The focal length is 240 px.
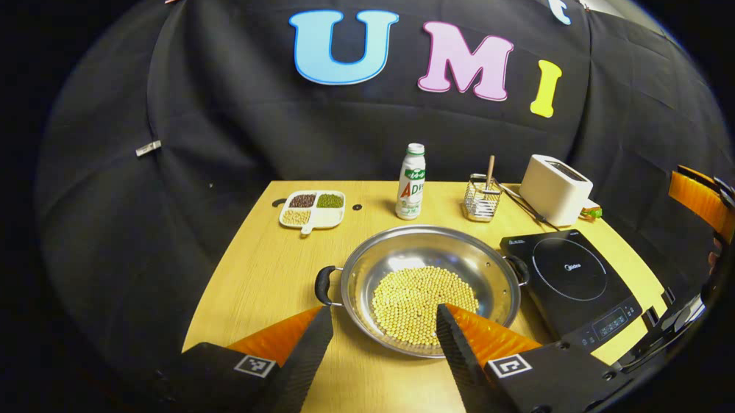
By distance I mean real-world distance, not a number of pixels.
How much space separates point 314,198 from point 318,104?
32.9cm

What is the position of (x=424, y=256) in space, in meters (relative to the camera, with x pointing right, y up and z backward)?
(0.110, -0.112, -0.441)

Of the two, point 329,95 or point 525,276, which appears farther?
point 329,95

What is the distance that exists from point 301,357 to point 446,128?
2.667ft

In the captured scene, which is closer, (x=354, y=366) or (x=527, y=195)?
(x=354, y=366)

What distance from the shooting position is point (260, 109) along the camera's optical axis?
617 millimetres

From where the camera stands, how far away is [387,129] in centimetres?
72.4

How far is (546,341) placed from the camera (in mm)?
239

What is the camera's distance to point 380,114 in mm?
691

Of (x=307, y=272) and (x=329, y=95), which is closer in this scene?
(x=307, y=272)

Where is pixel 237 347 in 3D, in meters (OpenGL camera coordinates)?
(-0.064, -0.077, -0.081)

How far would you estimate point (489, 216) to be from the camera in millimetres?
561

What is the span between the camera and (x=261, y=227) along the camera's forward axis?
0.53m

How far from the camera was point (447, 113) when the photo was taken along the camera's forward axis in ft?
2.30

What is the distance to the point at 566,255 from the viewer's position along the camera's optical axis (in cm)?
35.5

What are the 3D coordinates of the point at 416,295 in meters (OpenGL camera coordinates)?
(0.081, -0.175, -0.372)

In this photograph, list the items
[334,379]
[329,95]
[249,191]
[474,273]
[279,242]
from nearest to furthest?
[334,379]
[474,273]
[279,242]
[329,95]
[249,191]

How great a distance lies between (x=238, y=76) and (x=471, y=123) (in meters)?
0.79

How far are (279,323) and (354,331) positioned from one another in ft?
0.80

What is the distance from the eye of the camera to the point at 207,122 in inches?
23.27

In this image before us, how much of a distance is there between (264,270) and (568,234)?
688 millimetres

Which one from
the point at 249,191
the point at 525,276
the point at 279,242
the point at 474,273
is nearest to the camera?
the point at 525,276

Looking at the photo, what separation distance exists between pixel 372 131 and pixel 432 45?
1.284 ft
